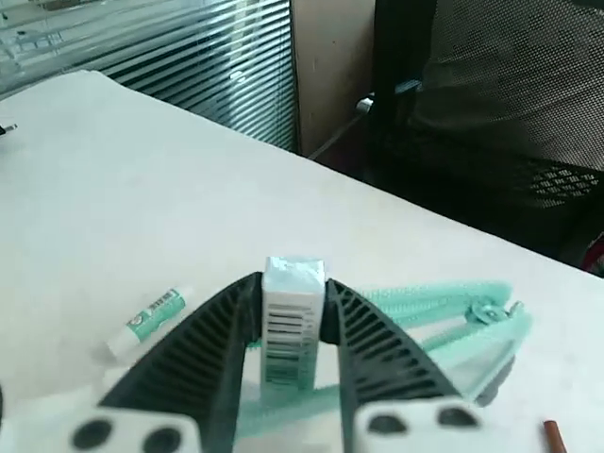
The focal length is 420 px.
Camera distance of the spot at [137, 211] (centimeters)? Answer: It's 46.0 centimeters away.
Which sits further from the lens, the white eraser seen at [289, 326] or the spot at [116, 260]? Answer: My answer is the spot at [116, 260].
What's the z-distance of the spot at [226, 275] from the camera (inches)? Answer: 16.0 inches or so.
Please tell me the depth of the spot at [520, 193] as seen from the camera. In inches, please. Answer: Maybe 28.6 inches.
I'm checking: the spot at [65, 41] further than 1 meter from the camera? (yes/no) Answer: no
